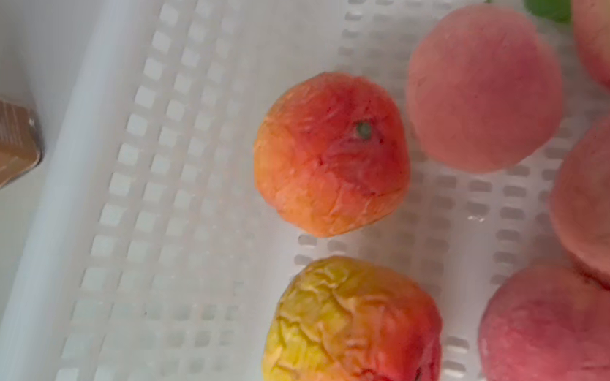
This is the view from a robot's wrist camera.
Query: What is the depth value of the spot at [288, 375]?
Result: 17.9 centimetres
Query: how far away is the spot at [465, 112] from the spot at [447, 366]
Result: 10.9 centimetres
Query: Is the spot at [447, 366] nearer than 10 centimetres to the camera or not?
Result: No
